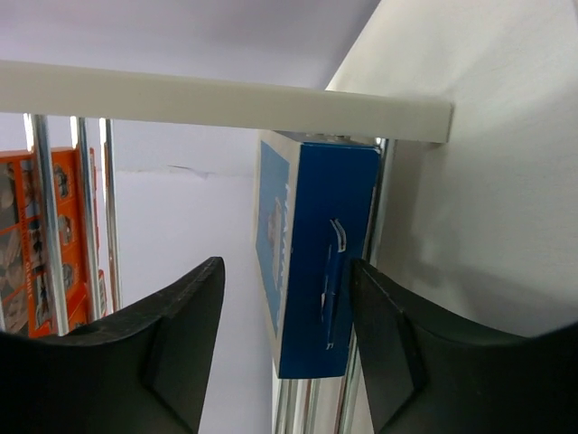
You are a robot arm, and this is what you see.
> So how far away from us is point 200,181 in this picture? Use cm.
That's 66.8 cm.
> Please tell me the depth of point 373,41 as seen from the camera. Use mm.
225 mm or so.
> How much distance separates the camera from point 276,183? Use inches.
It's roughly 7.6 in from the lens.
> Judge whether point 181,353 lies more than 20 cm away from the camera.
No
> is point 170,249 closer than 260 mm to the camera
No
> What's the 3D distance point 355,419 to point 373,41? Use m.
approx 0.244 m
